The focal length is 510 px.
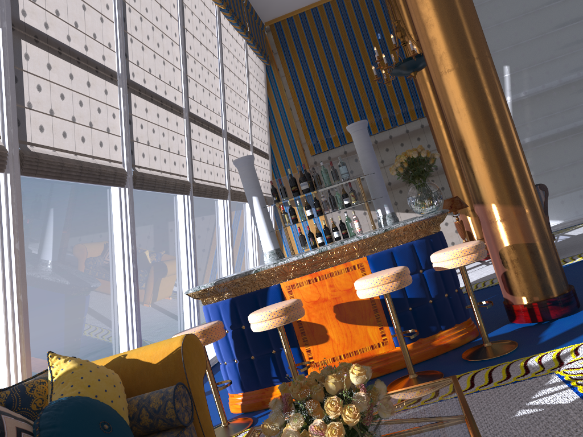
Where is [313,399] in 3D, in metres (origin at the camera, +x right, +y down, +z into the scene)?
(0.04, 0.57, 1.65)

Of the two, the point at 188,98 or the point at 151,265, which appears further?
the point at 151,265

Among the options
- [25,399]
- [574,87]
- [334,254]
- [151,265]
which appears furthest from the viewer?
[151,265]

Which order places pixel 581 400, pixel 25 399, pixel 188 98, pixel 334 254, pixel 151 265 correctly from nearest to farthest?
1. pixel 25 399
2. pixel 581 400
3. pixel 334 254
4. pixel 188 98
5. pixel 151 265

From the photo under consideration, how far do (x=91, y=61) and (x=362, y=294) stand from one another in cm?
305

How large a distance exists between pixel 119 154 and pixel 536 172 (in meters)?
7.96

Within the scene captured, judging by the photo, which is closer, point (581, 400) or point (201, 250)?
point (581, 400)

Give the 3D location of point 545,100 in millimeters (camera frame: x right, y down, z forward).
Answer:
(4650, -2350, 9653)

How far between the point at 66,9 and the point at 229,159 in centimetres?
408

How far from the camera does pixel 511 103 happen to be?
9757 mm

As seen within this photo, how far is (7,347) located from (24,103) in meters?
1.65

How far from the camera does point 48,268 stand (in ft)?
73.7

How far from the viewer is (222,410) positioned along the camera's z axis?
3.67 meters

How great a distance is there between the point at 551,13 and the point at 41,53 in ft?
30.6

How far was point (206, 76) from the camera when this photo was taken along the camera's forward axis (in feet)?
23.5

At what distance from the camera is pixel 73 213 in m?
24.1

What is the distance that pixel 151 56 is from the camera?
547cm

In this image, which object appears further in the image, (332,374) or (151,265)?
(151,265)

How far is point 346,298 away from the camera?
12.8 feet

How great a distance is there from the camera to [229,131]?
8.04 metres

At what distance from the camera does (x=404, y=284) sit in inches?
130

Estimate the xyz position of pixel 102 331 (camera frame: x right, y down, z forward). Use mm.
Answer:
(-9368, 5038, 23639)

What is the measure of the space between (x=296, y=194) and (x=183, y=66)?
247cm
